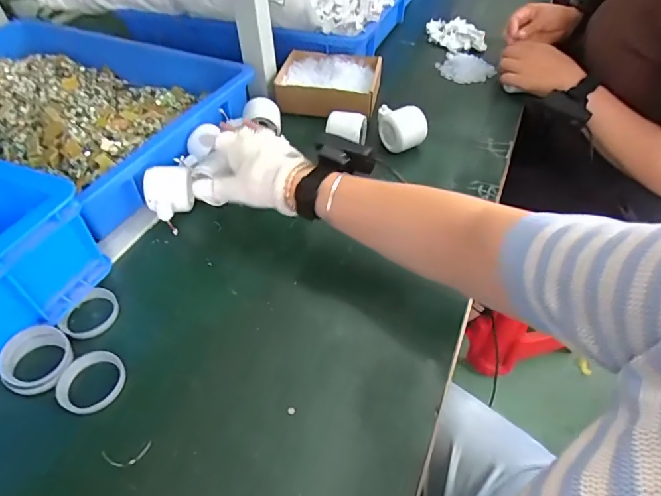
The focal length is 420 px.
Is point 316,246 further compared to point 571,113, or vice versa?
point 571,113

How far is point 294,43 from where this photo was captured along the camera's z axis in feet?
2.546

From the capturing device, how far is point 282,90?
2.326ft

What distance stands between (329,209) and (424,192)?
107 millimetres

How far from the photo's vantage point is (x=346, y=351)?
42.3cm

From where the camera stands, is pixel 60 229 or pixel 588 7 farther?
pixel 588 7

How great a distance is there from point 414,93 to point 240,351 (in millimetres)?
560

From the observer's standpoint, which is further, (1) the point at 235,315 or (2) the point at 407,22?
(2) the point at 407,22

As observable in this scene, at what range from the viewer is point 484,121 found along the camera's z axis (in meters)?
0.704

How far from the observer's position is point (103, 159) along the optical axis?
585 mm

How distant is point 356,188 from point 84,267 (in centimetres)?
32.1

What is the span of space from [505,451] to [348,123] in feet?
1.540

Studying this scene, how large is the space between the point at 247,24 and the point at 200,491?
0.652 metres

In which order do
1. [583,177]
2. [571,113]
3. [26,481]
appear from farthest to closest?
[583,177], [571,113], [26,481]

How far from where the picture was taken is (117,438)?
37.9 cm

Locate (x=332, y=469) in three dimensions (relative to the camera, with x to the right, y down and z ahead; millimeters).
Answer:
(1, 187, 357)

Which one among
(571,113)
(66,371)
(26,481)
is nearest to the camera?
(26,481)

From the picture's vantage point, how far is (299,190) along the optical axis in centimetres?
46.0

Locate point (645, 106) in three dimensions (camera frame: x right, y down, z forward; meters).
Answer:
(0.463, -0.208, 0.622)

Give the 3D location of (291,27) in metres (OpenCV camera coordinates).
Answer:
(-0.073, -0.410, 0.786)

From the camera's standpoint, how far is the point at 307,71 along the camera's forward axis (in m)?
0.767

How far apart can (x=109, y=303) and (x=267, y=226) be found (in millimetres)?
203

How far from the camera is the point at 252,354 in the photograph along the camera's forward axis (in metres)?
0.426
